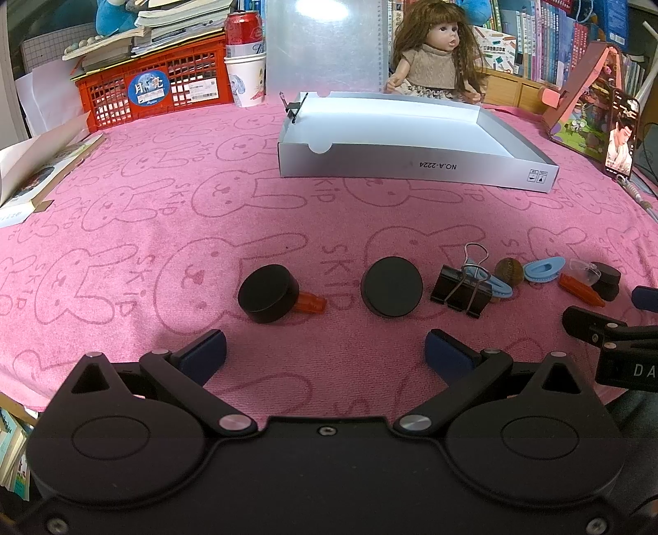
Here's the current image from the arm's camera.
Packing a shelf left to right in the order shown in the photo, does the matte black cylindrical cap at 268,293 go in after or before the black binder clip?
before

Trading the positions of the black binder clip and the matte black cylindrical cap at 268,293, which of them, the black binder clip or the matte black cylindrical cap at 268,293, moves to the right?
the matte black cylindrical cap

